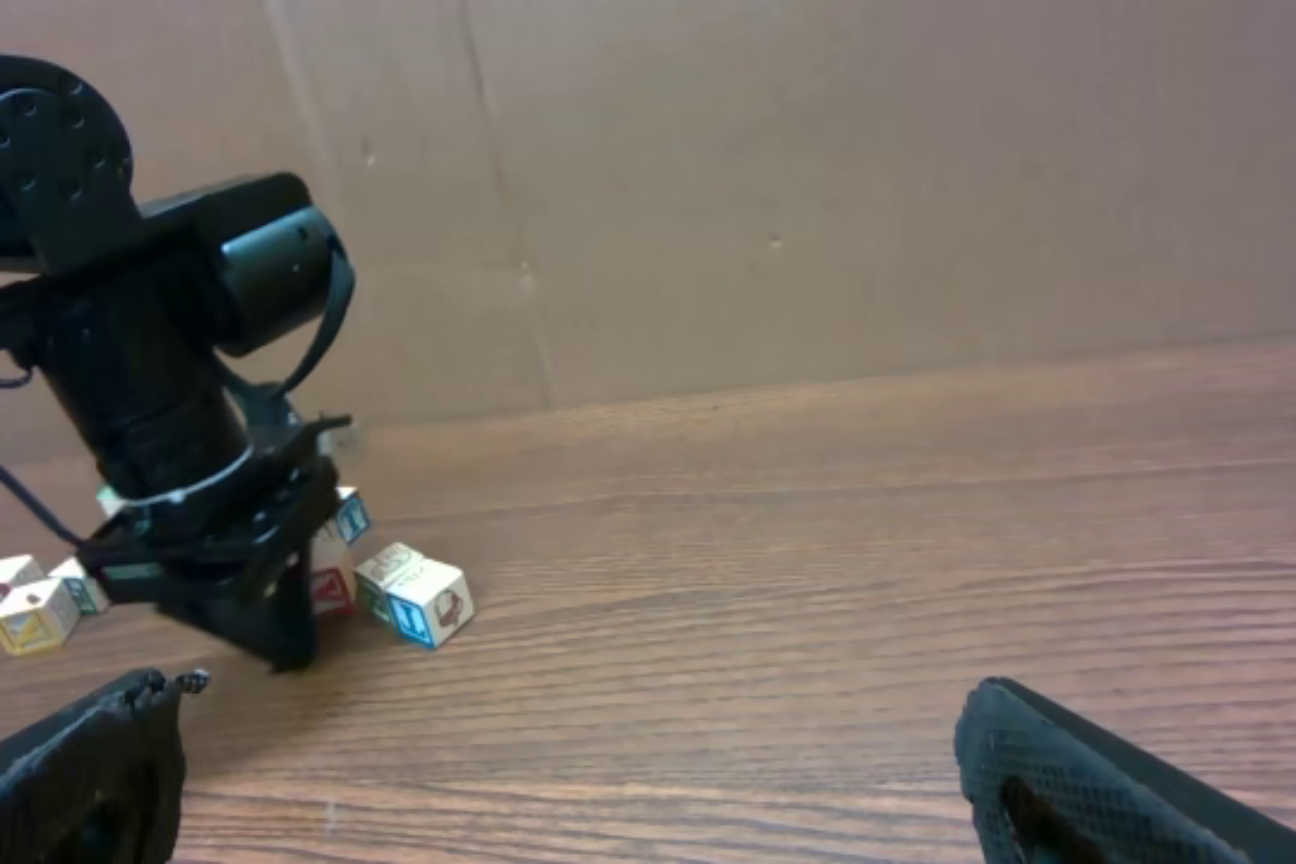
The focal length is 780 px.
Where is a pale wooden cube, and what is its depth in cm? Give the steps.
Position in the image: (37, 610)
Opposite edges: (25, 586), (46, 648)
Size in pixels = √((46 - 25)² + (648 - 586)²) = 65 px
Actual size ≈ 3.9 cm
Distance from the camera = focal length × actual size / size in pixels = 780 × 3.9 / 65 = 46.8 cm
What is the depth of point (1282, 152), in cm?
49.6
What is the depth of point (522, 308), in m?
0.624
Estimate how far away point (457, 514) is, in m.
0.522
